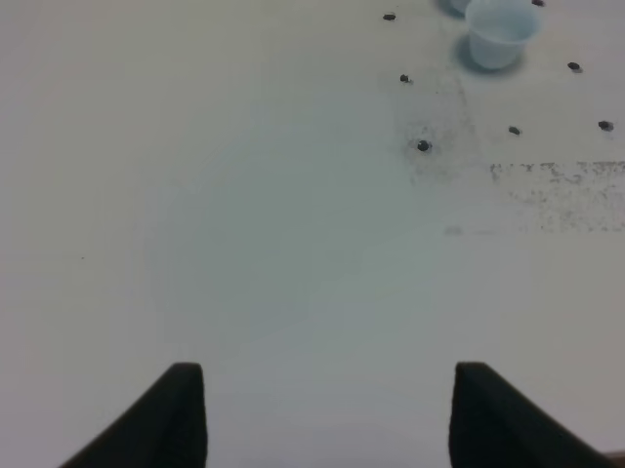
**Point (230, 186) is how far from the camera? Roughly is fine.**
36 cm

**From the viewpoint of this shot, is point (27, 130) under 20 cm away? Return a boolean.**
False

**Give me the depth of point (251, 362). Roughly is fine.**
29 cm

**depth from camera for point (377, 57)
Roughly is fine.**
43 cm

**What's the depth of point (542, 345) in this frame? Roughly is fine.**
30 cm

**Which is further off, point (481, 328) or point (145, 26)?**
Point (145, 26)

